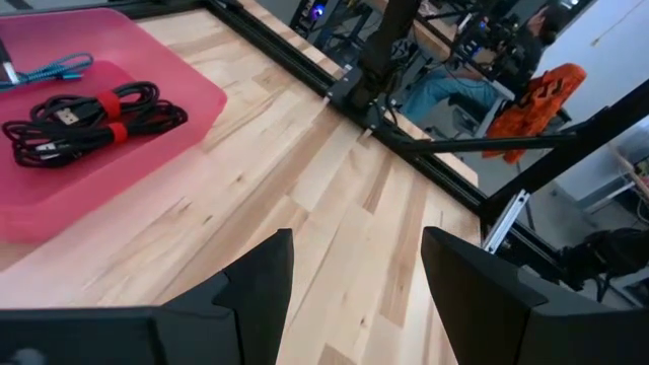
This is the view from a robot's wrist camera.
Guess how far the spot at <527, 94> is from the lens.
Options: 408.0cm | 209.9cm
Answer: 209.9cm
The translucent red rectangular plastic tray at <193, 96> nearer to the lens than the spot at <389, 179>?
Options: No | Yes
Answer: Yes
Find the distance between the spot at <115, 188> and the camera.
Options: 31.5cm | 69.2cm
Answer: 31.5cm
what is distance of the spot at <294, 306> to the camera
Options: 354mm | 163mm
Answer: 354mm
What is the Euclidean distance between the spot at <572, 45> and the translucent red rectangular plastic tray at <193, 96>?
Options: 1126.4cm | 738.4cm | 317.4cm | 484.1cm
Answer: 484.1cm
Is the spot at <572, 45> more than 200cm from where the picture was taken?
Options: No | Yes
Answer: Yes
